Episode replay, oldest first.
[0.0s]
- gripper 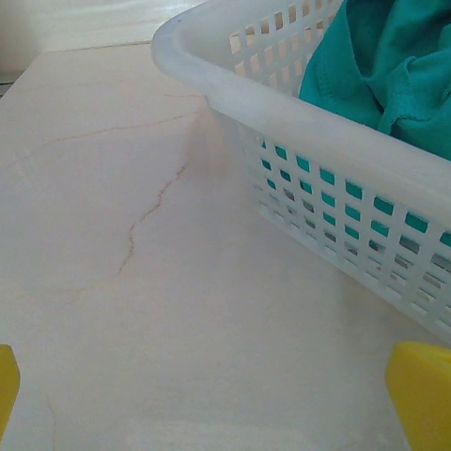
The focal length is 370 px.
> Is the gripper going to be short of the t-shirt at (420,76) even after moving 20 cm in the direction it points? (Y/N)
N
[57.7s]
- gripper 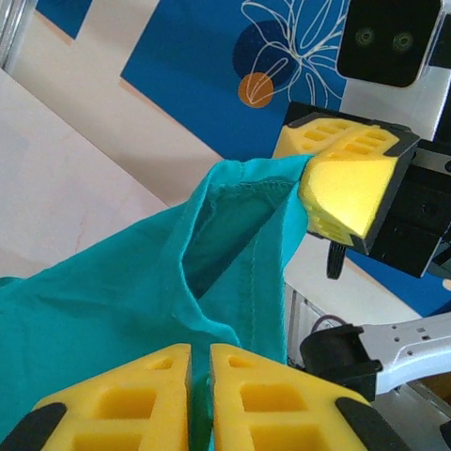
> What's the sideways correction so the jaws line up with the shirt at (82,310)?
left by 4.6 cm
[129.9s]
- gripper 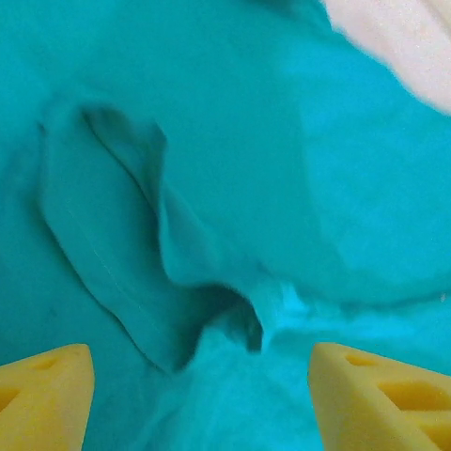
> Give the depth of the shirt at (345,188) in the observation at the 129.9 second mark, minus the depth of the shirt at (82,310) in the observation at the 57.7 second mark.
12.5 cm
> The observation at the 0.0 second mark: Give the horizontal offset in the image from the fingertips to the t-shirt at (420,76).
right by 8.7 cm
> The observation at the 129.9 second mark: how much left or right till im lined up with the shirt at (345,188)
right by 10.7 cm
